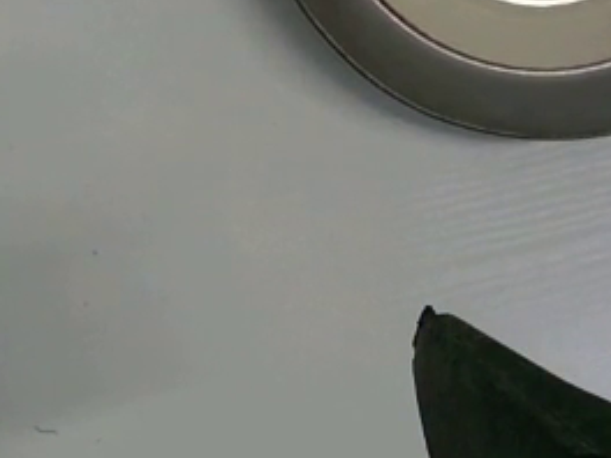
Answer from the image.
**Question:** If I'm looking through this camera, how far away is the surface at (114,253), in cm?
**Answer:** About 36.3 cm from the camera.

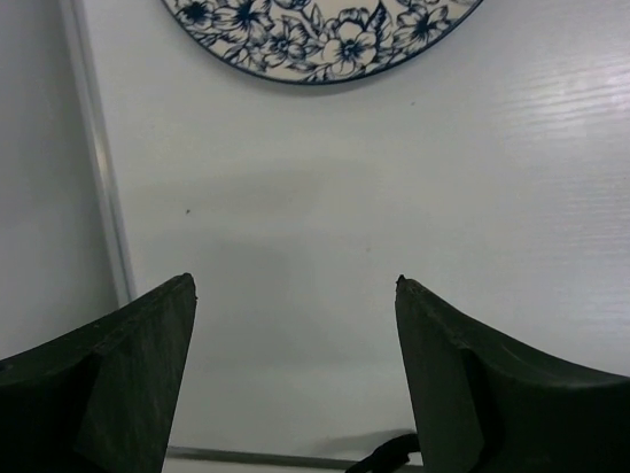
**Question:** If I'm looking through this camera, how far away is the surface at (194,26), in cm?
**Answer:** About 25.0 cm from the camera.

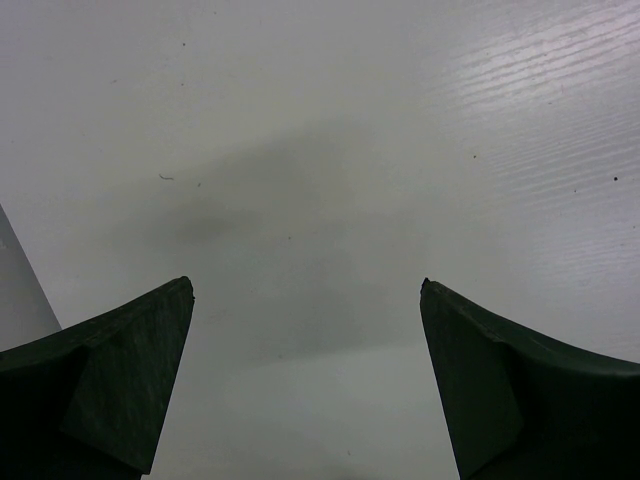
**Question:** If I'm looking through this camera, how far away is the surface at (611,227), in cm?
**Answer:** About 20.8 cm from the camera.

